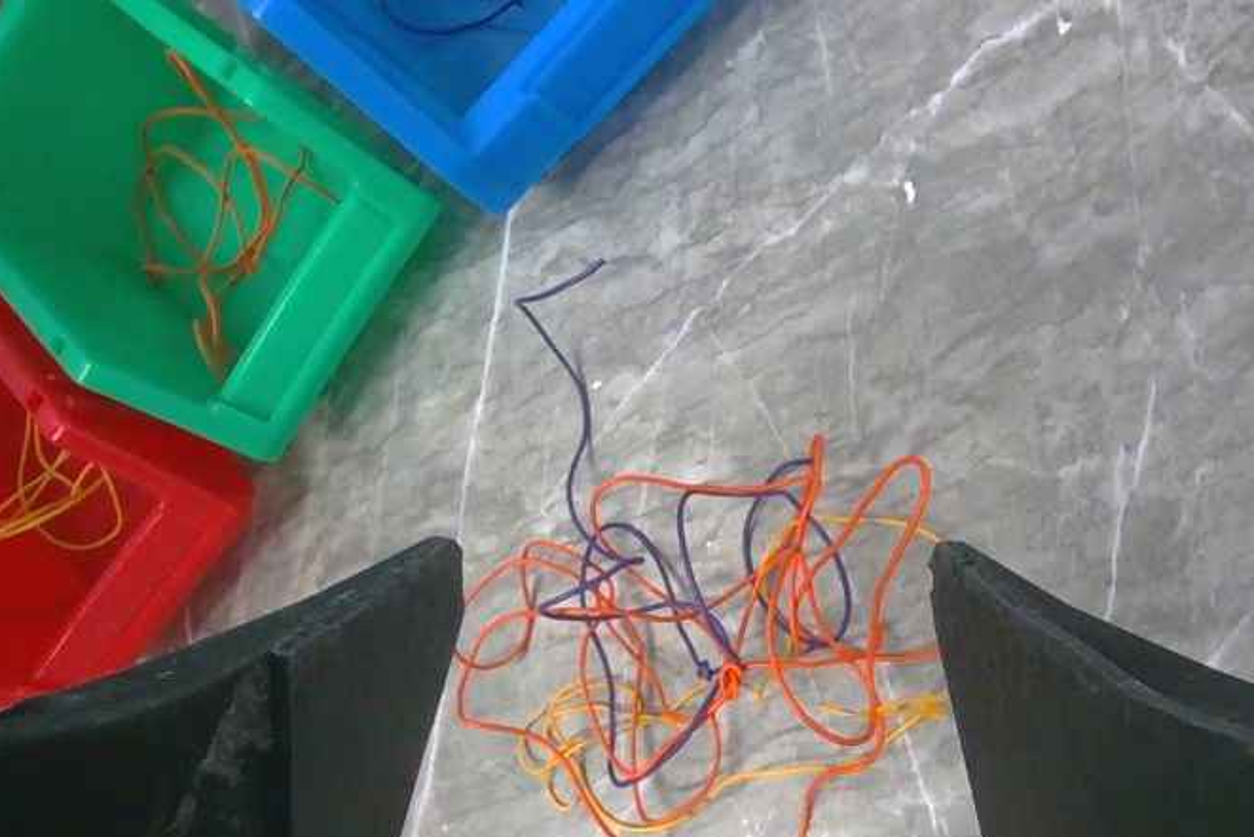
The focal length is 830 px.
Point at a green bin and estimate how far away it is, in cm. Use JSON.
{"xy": [23, 171], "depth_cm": 34.1}
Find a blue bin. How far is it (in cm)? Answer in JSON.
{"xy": [564, 42], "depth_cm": 26.2}
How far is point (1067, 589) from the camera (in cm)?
24.9
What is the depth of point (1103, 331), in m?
0.254
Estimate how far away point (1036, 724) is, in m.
0.098
